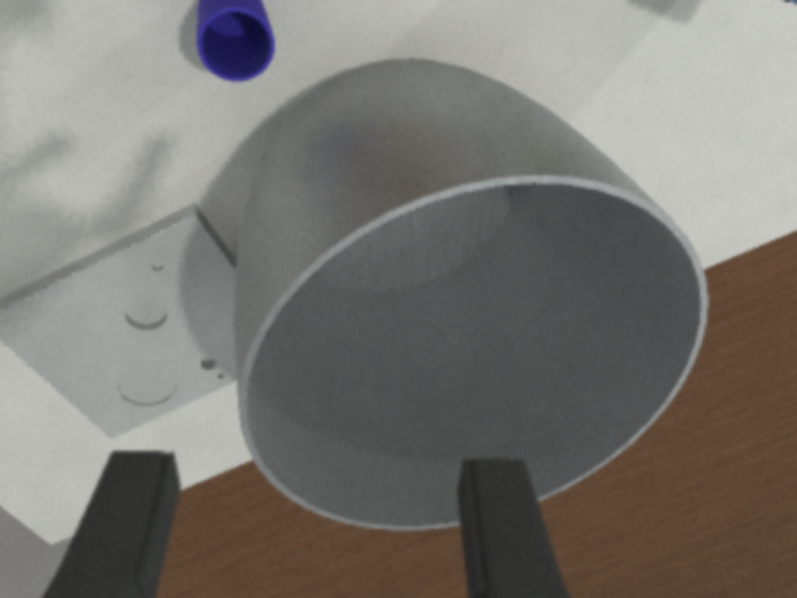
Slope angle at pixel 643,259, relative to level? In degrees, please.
88°
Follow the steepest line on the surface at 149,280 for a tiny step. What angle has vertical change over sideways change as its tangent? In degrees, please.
2°
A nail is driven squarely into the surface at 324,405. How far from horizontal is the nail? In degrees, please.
4°
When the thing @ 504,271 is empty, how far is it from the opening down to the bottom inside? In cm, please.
20.0 centimeters
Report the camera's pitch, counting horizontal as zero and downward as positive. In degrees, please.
48°
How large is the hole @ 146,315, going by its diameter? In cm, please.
3.0 centimeters
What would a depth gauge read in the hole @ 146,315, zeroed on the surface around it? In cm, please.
0.7 centimeters
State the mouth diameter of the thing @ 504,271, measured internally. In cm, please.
24.6 centimeters
